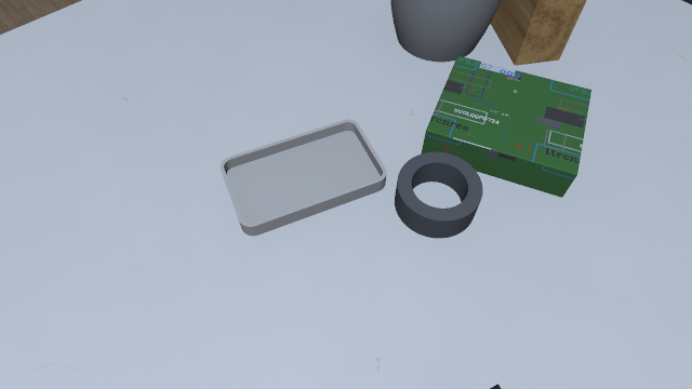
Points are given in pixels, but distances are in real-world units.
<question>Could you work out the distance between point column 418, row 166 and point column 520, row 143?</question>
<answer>62 mm</answer>
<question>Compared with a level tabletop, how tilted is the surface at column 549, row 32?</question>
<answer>90°</answer>
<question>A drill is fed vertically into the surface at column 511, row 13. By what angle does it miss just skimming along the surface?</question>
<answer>0°</answer>
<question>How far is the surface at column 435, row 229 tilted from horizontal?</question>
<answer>90°</answer>
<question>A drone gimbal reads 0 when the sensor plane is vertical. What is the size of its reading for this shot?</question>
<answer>55°</answer>
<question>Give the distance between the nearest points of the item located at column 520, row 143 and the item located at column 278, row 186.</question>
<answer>30 mm</answer>
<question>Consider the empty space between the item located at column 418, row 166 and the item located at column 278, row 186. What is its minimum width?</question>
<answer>8 mm</answer>
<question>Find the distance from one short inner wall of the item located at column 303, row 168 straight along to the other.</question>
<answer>87 mm</answer>
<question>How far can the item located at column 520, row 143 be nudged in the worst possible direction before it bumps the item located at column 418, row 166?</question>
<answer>9 mm</answer>
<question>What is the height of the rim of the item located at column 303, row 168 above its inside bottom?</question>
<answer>8 mm</answer>
